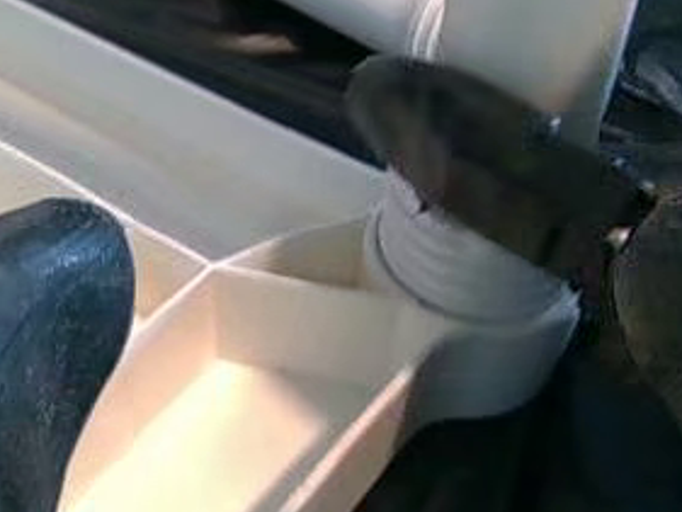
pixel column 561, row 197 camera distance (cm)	16.3
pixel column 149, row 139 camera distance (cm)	26.2
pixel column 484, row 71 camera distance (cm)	17.2
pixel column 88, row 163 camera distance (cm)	26.2
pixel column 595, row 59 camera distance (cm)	16.8
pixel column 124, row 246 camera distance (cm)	9.9
